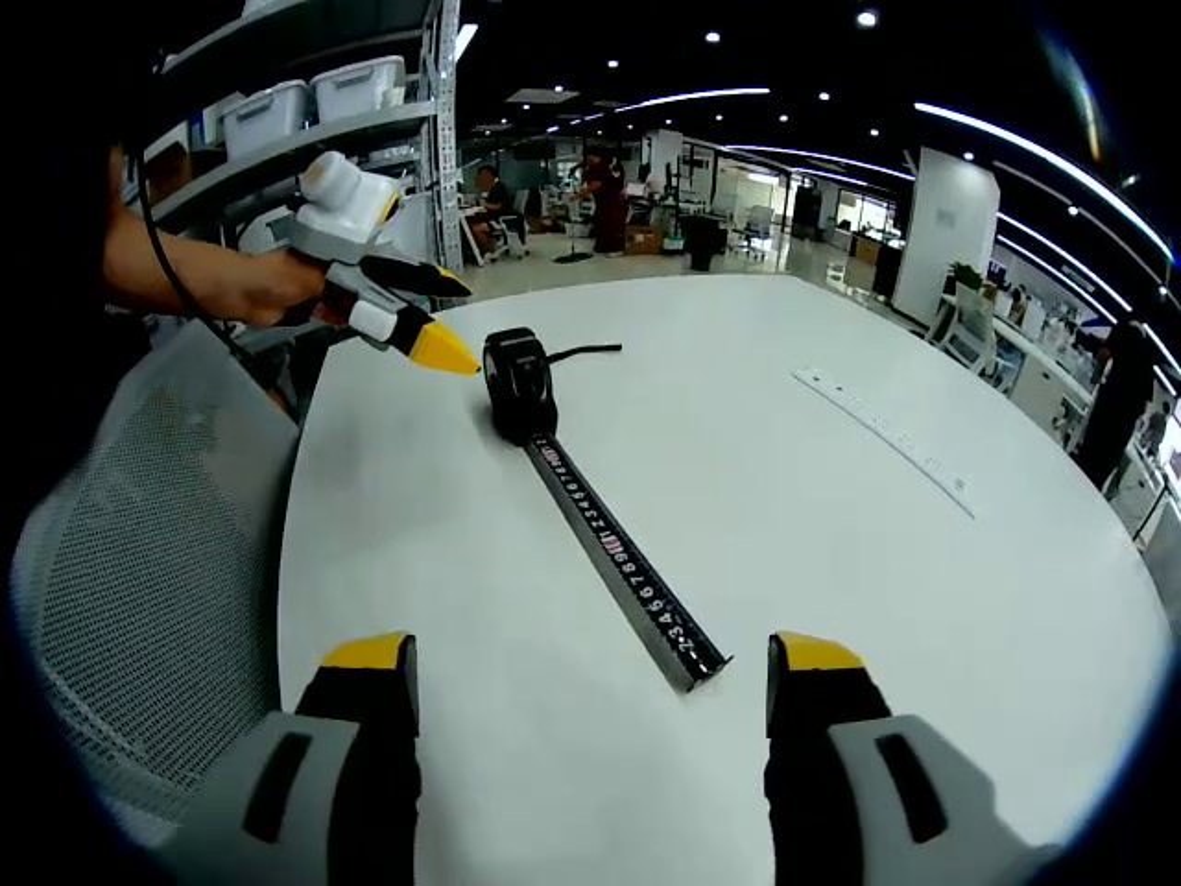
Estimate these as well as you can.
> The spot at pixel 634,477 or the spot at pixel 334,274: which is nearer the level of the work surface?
The spot at pixel 634,477
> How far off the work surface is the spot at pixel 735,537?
0.0 cm
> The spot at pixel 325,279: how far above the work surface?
16.4 cm
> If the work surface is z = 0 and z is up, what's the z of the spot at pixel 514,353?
7.3 cm
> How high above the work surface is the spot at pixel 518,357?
7.0 cm
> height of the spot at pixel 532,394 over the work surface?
4.4 cm
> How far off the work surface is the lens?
20.3 cm
